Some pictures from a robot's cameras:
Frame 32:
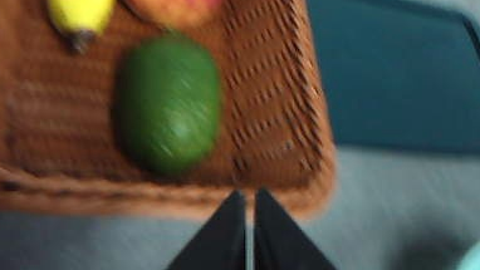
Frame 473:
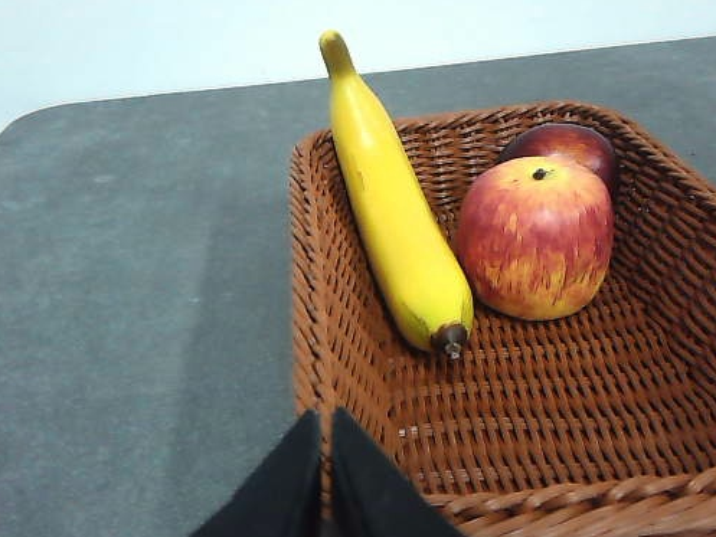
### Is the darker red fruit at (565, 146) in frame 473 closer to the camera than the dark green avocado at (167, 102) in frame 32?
No

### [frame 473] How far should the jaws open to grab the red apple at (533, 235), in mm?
68 millimeters

